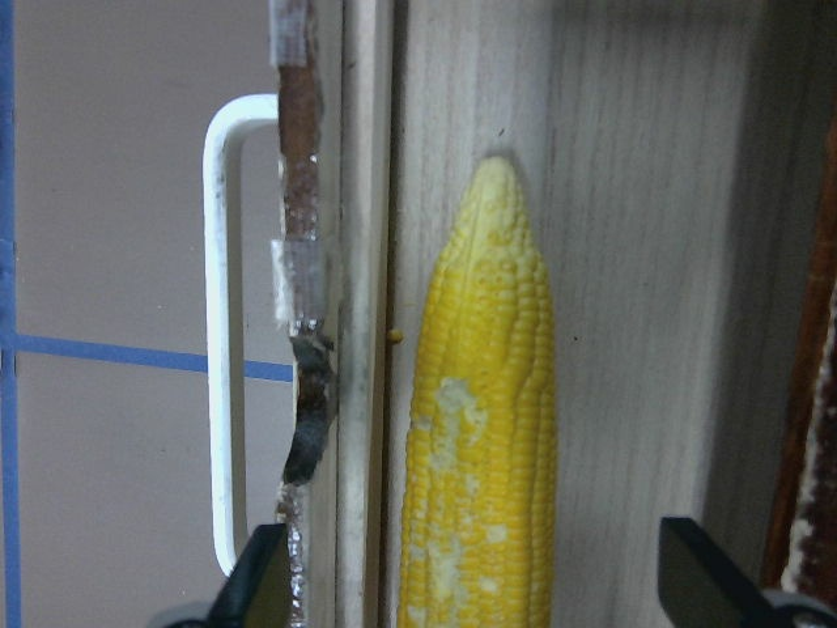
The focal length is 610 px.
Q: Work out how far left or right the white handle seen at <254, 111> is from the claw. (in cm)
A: 6.3 left
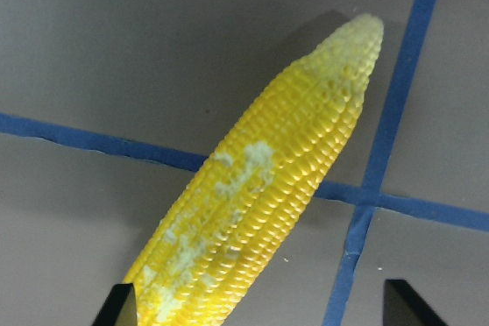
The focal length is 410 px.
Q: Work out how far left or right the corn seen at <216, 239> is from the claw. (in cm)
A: 1.6 left
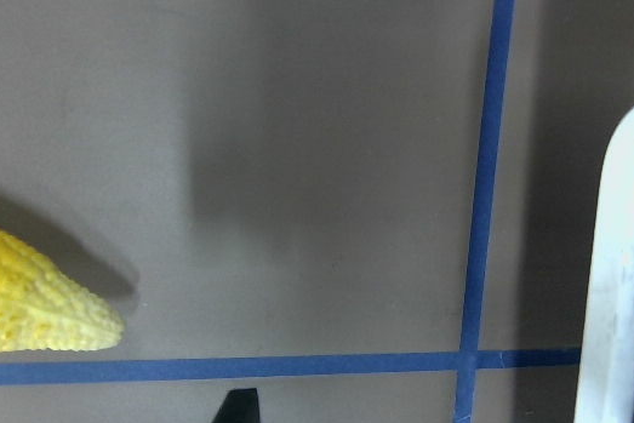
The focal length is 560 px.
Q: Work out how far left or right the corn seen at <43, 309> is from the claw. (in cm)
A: 13.5 left
